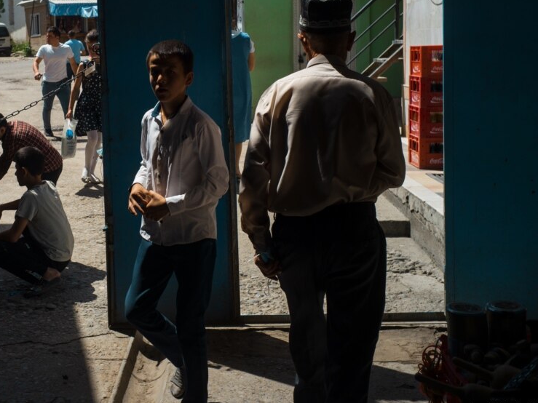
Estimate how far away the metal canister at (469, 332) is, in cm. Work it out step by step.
Opposite edges: (460, 302), (460, 355)
Physical span ≈ 27.0 cm
Span in pixels = 355 - 302 = 53 px
Focal length ≈ 840 px
Distance = focal length * physical span / span in pixels = 840 * 27.0 / 53 = 427.9 cm
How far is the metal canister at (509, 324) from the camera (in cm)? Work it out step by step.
Opposite edges: (506, 300), (506, 347)
Physical span ≈ 23.6 cm
Span in pixels = 347 - 300 = 47 px
Distance = focal length * physical span / span in pixels = 840 * 23.6 / 47 = 421.8 cm
